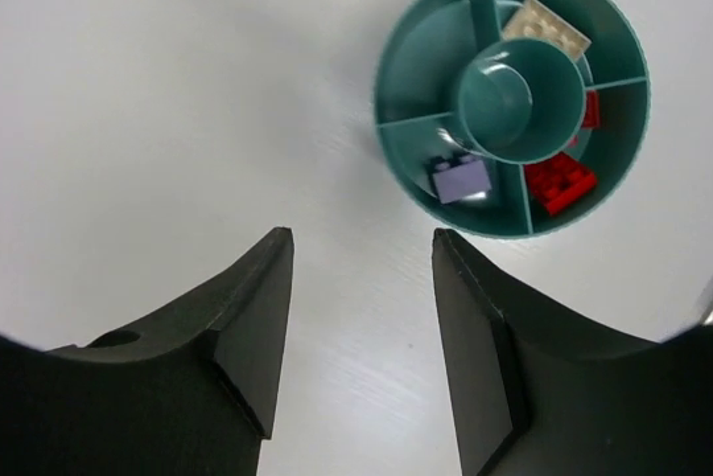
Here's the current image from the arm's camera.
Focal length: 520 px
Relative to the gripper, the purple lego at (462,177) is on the right.
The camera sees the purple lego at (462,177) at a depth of 316mm.
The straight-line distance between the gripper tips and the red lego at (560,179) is 185mm.
